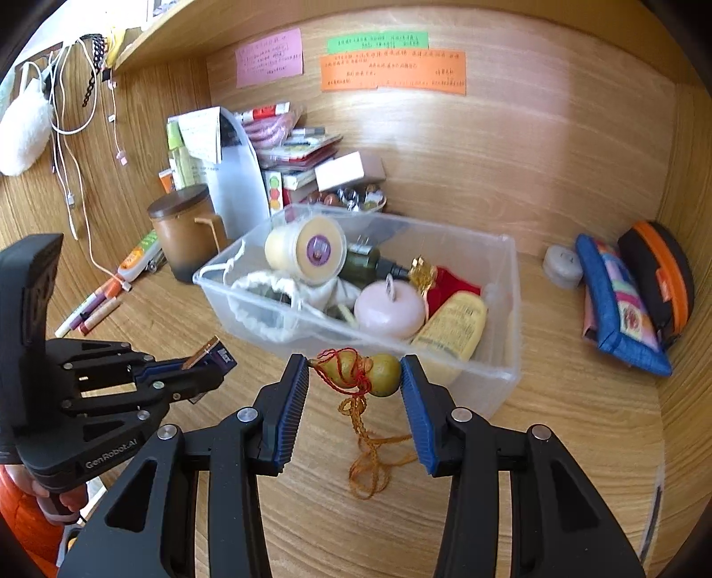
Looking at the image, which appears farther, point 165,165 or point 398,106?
point 165,165

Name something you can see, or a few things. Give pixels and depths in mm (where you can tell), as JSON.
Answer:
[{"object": "brown lidded mug", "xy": [187, 231], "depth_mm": 283}, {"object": "small yellow-green gourd charm", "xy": [373, 375], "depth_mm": 109}, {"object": "blue pouch", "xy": [618, 302]}, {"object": "black-orange case", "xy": [658, 271]}]

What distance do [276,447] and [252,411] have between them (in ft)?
0.051

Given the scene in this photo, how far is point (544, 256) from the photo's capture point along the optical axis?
1.089 ft

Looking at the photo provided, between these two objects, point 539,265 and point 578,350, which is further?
point 539,265

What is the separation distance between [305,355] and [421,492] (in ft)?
0.451

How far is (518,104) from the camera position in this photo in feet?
0.754

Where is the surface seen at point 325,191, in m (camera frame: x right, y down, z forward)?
(-0.036, -0.144, 0.361)

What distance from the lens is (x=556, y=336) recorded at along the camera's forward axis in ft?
0.759

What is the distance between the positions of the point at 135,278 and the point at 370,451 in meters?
0.420

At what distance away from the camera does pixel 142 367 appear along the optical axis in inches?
5.11

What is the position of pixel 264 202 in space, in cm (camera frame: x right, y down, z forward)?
(-11.8, -12.8, 34.7)

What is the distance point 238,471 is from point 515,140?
1.305 ft

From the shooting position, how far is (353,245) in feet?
0.952

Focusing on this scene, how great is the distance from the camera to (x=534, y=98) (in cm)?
21.4

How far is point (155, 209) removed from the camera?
0.261m

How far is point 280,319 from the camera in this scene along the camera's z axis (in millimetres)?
186

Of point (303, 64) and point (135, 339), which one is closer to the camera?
point (135, 339)
